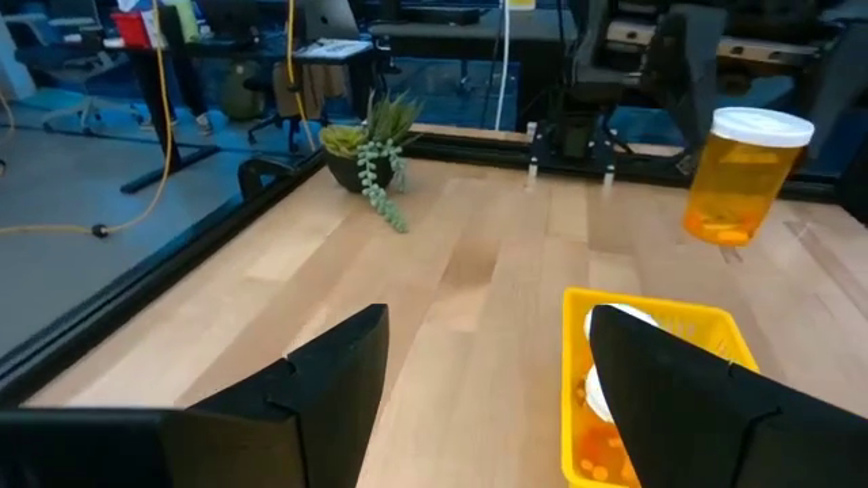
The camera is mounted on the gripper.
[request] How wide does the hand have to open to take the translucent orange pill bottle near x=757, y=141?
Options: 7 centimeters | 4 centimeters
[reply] 4 centimeters
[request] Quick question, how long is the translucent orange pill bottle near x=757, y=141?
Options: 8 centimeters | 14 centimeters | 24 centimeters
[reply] 8 centimeters
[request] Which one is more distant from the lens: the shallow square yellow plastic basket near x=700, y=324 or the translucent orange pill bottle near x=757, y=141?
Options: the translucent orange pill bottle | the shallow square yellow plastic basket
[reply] the shallow square yellow plastic basket
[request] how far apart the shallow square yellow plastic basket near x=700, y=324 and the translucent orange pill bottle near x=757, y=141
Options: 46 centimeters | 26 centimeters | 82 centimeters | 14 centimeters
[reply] 14 centimeters
